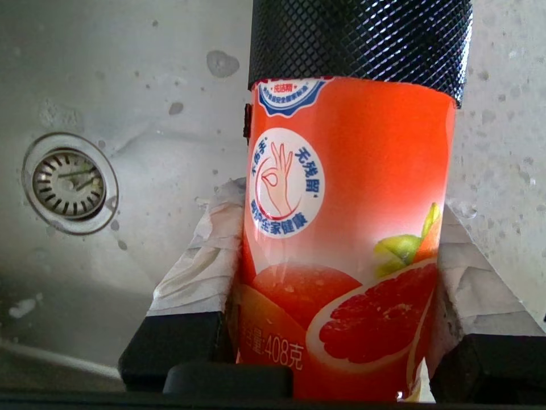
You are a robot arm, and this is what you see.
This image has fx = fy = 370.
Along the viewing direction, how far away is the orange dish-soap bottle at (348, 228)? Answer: The camera is 8.7 cm from the orange dish-soap bottle at (348, 228).
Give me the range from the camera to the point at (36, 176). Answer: Estimated at 43.0 cm.
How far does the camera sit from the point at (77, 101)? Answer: It's 40.0 cm away.
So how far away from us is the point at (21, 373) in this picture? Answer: 46.2 cm or so.
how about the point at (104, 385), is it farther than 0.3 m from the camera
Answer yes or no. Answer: yes
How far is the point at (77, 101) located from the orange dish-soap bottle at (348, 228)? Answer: Close to 40.2 cm.
